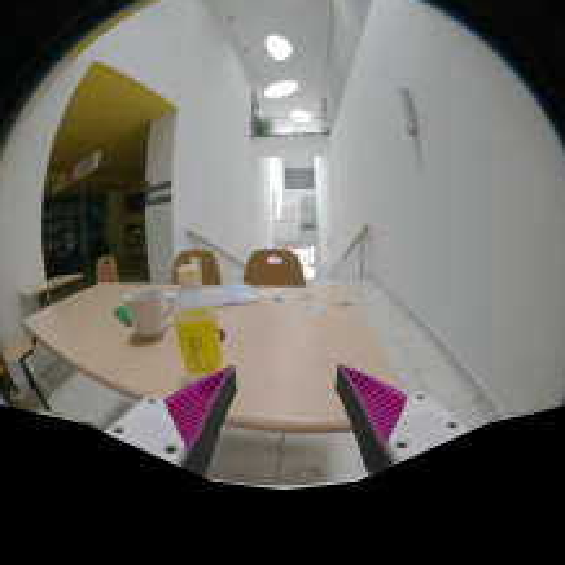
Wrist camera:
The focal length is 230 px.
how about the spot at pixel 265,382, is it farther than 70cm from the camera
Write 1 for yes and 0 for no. 0
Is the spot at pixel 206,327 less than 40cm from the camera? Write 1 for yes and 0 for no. 1
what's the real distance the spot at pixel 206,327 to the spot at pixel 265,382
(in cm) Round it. The distance is about 12cm.
